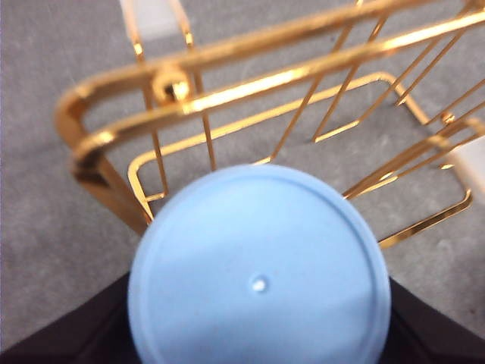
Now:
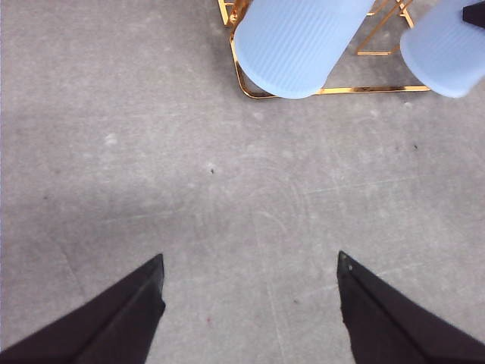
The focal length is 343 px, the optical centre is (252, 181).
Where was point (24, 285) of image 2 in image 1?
out of view
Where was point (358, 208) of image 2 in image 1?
out of view
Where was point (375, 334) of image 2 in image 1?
on the gripper
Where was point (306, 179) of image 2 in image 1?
out of view
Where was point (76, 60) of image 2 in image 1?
out of view
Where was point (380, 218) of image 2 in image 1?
out of view
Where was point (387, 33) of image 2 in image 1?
[386, 136]
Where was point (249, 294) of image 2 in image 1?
out of view
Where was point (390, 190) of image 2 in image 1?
out of view
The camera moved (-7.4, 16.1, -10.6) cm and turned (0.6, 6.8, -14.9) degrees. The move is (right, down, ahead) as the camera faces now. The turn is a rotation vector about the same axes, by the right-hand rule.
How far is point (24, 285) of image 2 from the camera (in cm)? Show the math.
Same point in image 1: out of view, so can't triangulate
Estimated depth ≈ 22.1 cm
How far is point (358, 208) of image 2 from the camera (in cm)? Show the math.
Same point in image 1: out of view, so can't triangulate
Estimated depth ≈ 31.7 cm
